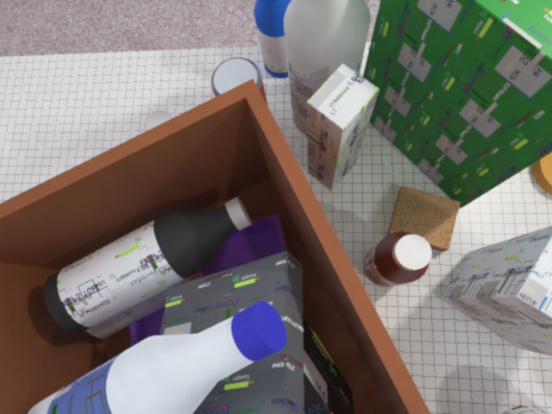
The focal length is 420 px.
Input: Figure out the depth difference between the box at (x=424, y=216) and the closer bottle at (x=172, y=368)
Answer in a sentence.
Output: With the bottle at (x=172, y=368) set to zero depth, the box at (x=424, y=216) sits at 9.5 in.
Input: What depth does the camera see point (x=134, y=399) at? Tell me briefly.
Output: Point (x=134, y=399) appears at a camera distance of 10.0 in.
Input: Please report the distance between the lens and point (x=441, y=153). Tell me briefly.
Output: Point (x=441, y=153) has a depth from the camera of 18.0 in.
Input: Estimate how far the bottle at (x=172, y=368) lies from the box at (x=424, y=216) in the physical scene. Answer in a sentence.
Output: Measured point to point, the box at (x=424, y=216) and the bottle at (x=172, y=368) are 13.6 in apart.
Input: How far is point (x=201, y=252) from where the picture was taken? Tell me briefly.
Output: Along the camera's viewing axis, point (x=201, y=252) is 15.2 in out.
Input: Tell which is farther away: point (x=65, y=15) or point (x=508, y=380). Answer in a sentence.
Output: Of point (x=65, y=15) and point (x=508, y=380), the more distant from the viewpoint is point (x=65, y=15).
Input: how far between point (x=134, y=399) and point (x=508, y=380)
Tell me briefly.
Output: As the crow flies, point (x=134, y=399) to point (x=508, y=380) is 16.1 in.
